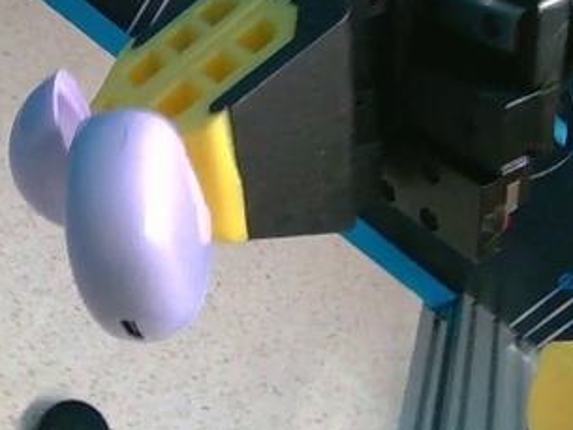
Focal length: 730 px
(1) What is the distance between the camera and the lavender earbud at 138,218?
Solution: Looking through the camera, the lavender earbud at 138,218 is about 12.6 centimetres away.
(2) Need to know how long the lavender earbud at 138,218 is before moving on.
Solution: At full length, the lavender earbud at 138,218 measures close to 4.3 centimetres.
